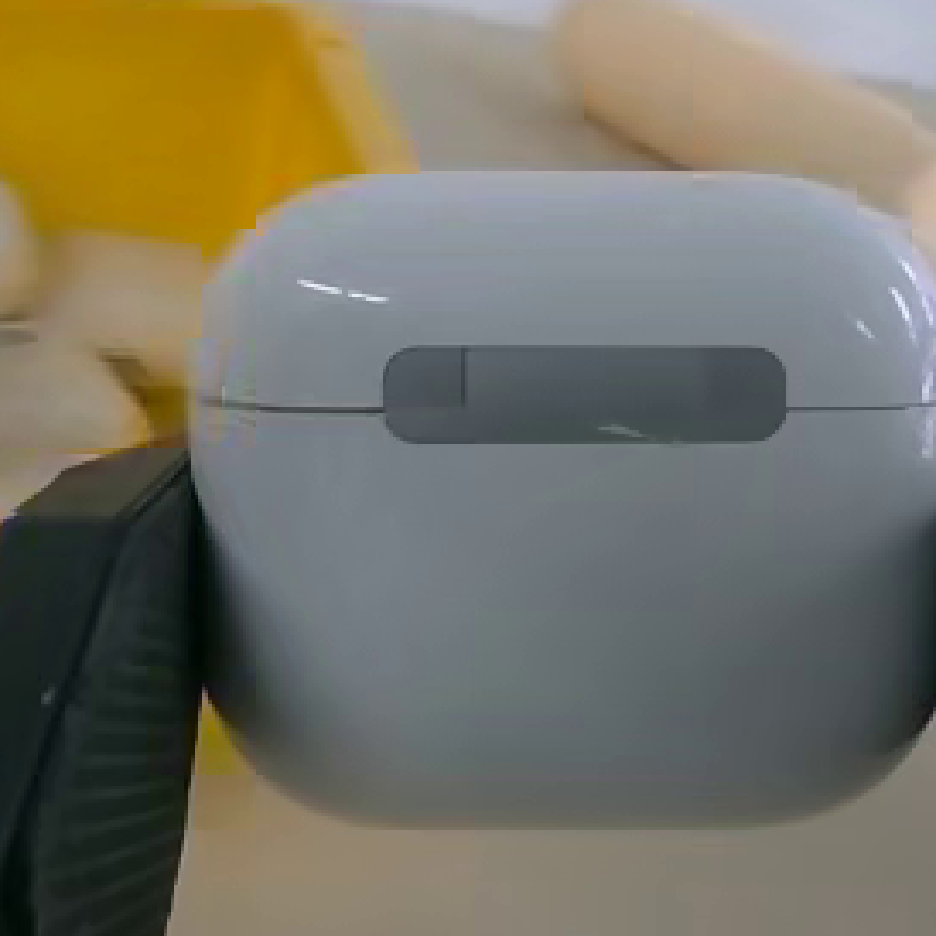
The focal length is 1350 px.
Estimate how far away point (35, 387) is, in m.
0.259
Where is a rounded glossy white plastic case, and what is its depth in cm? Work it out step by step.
Pixel: (579, 459)
Edge pixels: (575, 175), (575, 821)
Size in the image = 821 - 175 = 646 px
True size ≈ 4.3 cm
Depth = focal length · true size / size in the image = 1350 · 4.3 / 646 = 9.0 cm
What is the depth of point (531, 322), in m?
0.086
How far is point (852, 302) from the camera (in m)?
0.086
